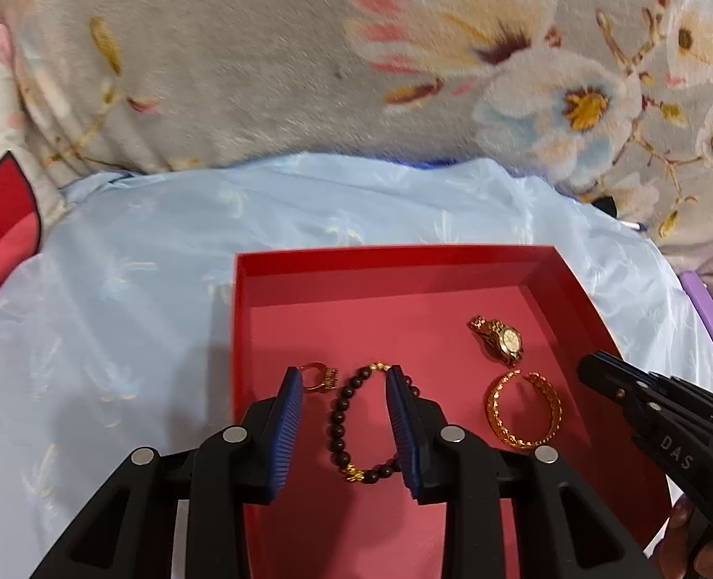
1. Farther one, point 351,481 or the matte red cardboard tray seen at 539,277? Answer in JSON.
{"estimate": "matte red cardboard tray seen at 539,277"}
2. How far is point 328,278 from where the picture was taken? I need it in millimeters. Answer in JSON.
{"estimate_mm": 198}
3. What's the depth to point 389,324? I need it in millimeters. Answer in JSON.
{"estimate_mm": 210}
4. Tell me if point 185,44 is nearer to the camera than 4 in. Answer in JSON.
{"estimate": false}
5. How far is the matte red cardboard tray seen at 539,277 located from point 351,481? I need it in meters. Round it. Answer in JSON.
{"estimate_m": 0.22}
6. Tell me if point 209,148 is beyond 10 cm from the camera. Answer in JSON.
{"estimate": true}
